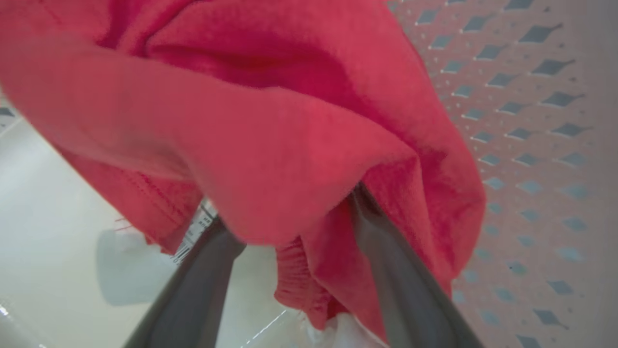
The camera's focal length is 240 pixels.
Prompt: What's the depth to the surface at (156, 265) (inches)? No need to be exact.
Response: 6 in

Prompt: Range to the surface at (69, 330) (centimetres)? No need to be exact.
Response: 13 cm

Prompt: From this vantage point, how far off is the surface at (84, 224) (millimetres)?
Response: 132 mm

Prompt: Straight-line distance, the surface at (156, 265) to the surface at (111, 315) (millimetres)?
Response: 41 mm

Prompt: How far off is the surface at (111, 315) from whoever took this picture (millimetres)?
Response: 139 mm

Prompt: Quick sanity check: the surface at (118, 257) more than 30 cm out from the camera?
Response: no

